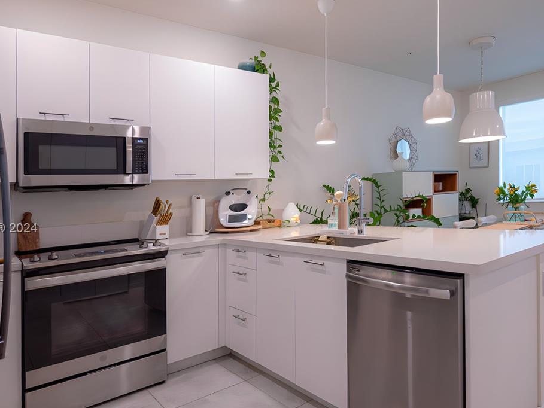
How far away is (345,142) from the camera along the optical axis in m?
4.90

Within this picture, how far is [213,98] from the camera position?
3.37m

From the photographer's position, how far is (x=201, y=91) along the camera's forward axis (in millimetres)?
3312

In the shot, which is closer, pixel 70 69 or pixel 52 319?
pixel 52 319

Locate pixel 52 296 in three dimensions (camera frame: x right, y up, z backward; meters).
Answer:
(-1.16, -0.50, -2.34)

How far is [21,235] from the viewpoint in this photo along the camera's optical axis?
2817 millimetres

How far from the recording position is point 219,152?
3403 millimetres

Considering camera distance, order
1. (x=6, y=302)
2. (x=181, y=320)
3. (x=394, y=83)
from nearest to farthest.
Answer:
(x=6, y=302) < (x=181, y=320) < (x=394, y=83)

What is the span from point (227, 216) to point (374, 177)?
2.45 metres

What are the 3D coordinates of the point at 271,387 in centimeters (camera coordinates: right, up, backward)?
(0, -116, -253)

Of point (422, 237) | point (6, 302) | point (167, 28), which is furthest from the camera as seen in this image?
point (167, 28)

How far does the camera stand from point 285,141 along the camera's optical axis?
4320 mm

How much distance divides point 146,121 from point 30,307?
56.4 inches

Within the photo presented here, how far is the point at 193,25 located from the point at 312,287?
273 cm

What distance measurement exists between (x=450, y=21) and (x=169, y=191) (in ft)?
9.62

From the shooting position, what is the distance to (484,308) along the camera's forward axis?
1459mm

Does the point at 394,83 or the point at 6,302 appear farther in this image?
the point at 394,83

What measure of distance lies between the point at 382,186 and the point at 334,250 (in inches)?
132

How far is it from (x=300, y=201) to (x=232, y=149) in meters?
1.24

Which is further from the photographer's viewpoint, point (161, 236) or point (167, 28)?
point (167, 28)

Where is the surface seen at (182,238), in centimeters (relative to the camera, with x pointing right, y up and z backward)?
(-65, -27, -316)

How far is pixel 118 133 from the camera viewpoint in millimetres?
2866

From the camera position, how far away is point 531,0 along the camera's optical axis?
324 cm
